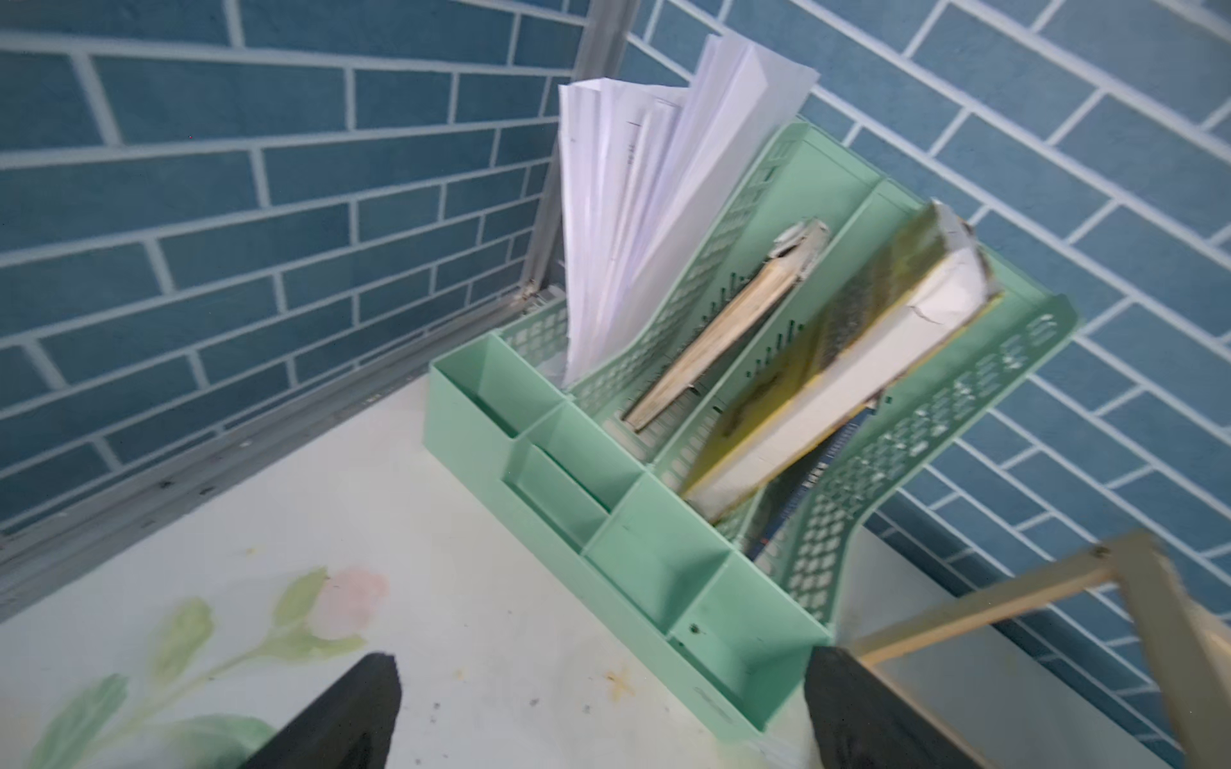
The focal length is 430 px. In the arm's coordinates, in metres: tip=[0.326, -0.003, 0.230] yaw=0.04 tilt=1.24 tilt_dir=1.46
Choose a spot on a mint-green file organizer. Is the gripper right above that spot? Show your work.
Mint-green file organizer: at (640, 532)
Going straight down, the gripper lands at: (449, 766)
Error right in the image ≈ 0.112 m
Error up in the image ≈ 0.140 m
Image right, in the arm's axes = (cos(yaw), sin(yaw)) = (cos(0.04), sin(0.04)) = (0.999, 0.040)
Image up, in the arm's axes = (-sin(yaw), cos(yaw)) = (-0.040, 0.999)
Move = error right * image right + error up * image up = 0.112 * (0.999, 0.040) + 0.140 * (-0.040, 0.999) = (0.106, 0.144) m
New position = tip + move = (0.326, -0.003) + (0.106, 0.144) = (0.432, 0.141) m
Length of the move = sqrt(0.106^2 + 0.144^2) = 0.179 m
Lined up (within 0.02 m)? 0.179 >= 0.02, so no
